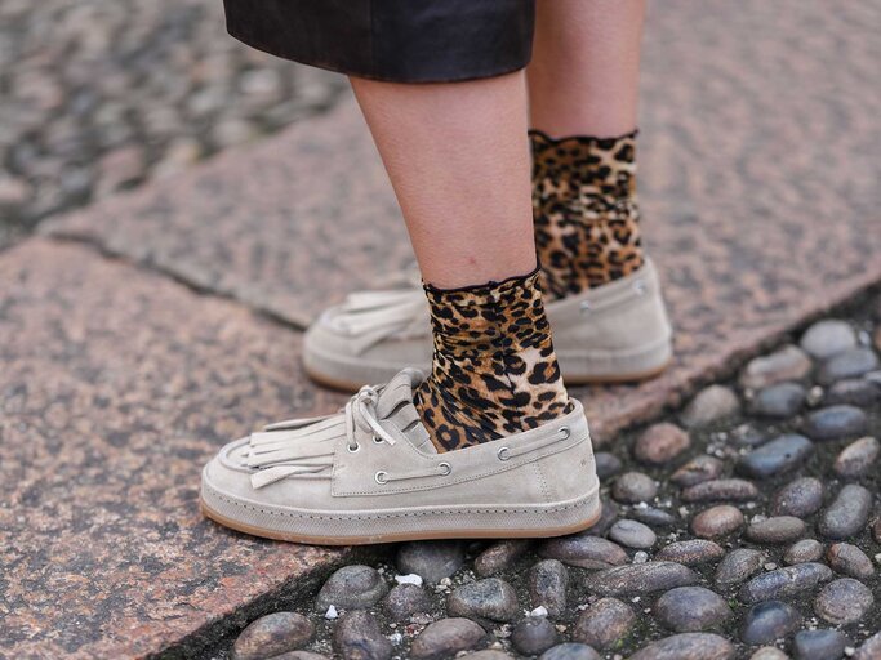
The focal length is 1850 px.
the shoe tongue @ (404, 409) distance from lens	1.27m
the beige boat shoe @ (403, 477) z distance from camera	1.27m
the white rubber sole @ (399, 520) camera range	1.28m
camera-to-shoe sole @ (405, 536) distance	1.29m
